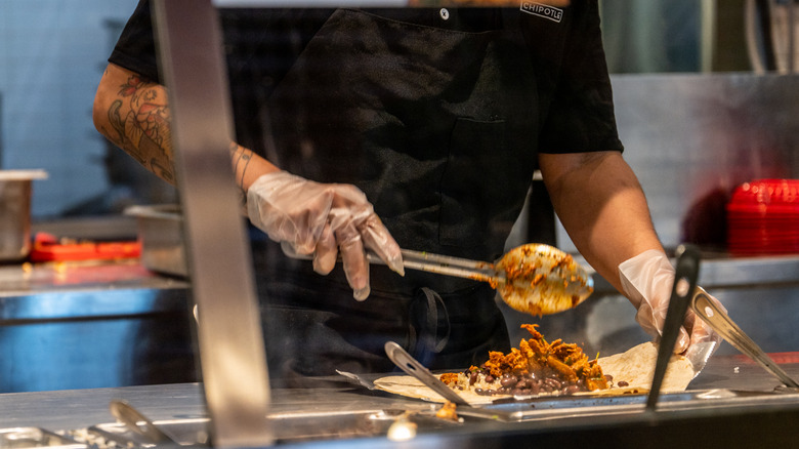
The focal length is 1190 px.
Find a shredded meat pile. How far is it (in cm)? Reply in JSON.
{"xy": [533, 369], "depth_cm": 112.9}
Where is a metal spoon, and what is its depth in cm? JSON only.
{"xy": [510, 274], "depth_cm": 122.3}
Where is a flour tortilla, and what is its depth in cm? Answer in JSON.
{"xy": [617, 367], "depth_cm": 121.8}
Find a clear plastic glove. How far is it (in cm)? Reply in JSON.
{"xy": [323, 225], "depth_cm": 108.5}
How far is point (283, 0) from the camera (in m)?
1.189
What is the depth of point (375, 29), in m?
1.288
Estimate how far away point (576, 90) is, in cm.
145.8
